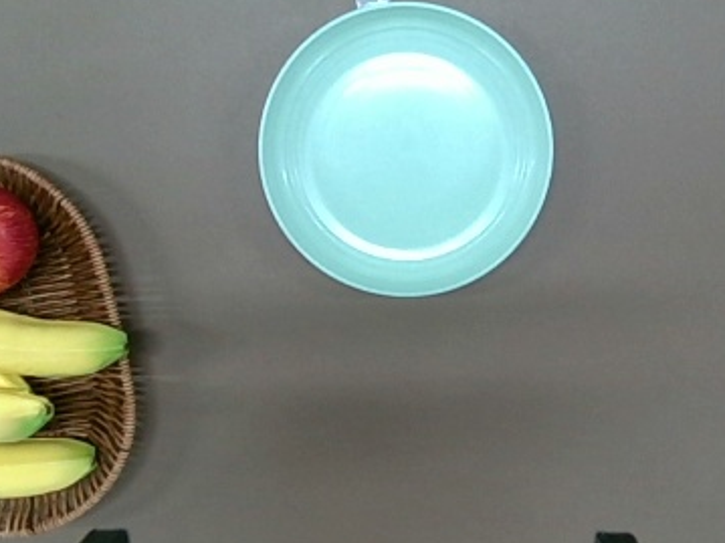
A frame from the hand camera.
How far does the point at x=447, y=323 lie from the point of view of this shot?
The point at x=447, y=323 sits about 22.2 in away.
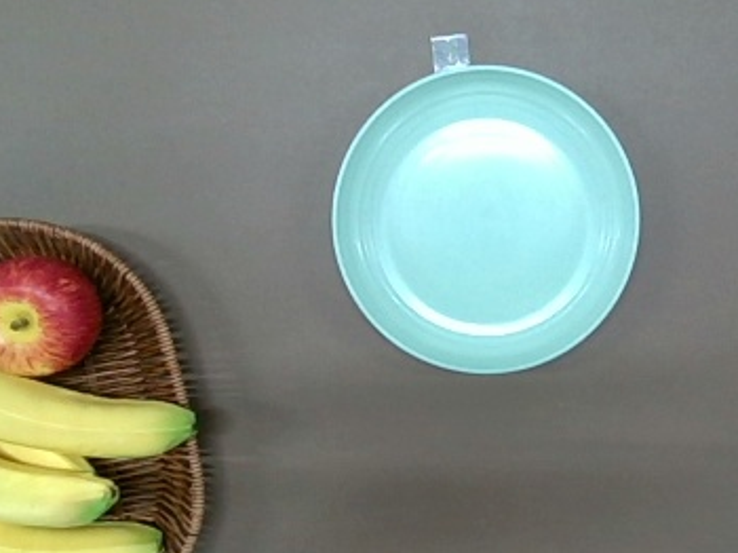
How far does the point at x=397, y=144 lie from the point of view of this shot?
The point at x=397, y=144 sits about 21.3 in away.
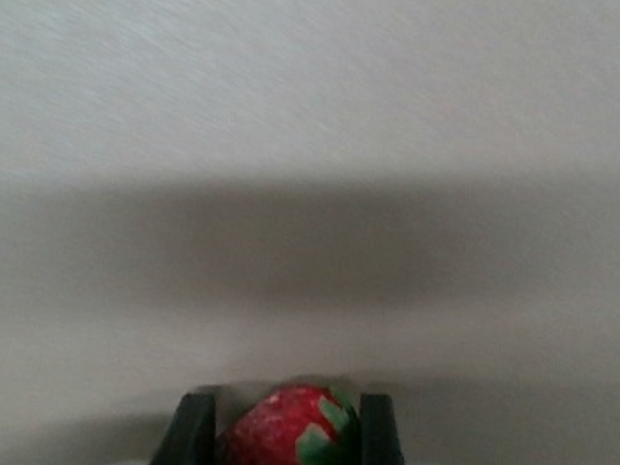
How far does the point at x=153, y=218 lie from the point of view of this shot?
The point at x=153, y=218 sits about 6.1 in away.
